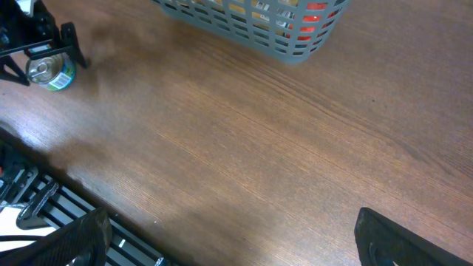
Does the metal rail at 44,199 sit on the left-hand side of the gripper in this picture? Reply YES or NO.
YES
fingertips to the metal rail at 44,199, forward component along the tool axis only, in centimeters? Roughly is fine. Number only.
23
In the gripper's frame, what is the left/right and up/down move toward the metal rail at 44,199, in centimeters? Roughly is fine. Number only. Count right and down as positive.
[-31, 19]
